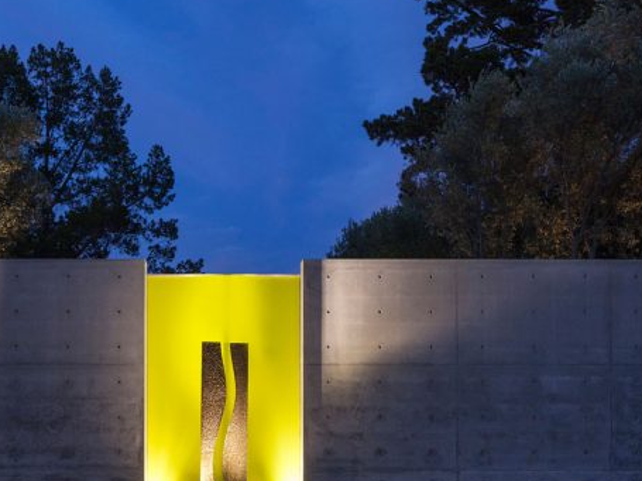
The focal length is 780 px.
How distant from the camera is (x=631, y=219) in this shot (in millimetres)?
14832

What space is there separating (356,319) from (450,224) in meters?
6.30

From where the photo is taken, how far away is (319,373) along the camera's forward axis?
884cm

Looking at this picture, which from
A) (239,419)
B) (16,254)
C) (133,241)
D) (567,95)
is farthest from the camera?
(133,241)

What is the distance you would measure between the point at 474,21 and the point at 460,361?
12.4 m

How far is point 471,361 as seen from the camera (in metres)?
9.03

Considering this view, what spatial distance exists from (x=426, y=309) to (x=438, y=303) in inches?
5.7

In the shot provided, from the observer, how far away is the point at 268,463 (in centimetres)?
924

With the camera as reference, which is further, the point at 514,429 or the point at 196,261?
the point at 196,261

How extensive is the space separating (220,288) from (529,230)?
303 inches

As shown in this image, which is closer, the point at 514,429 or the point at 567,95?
the point at 514,429

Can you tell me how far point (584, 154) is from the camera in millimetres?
13335

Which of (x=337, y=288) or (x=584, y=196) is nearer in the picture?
(x=337, y=288)

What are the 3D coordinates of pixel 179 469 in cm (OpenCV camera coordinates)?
(-170, 277, 907)

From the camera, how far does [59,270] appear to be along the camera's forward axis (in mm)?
8641

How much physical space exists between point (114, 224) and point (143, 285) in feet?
48.4

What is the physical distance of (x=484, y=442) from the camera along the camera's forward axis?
8.90 meters

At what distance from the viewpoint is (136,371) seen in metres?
8.57

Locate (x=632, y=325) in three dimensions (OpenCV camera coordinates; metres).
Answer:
(3.51, 0.99, 9.27)

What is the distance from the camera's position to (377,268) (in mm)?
9075

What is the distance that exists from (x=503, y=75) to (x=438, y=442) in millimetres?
7819

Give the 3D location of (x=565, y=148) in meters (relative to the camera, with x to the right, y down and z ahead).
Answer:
(3.87, -1.43, 13.28)

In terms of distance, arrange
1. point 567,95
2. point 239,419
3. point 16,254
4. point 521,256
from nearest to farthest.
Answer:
point 239,419, point 567,95, point 521,256, point 16,254
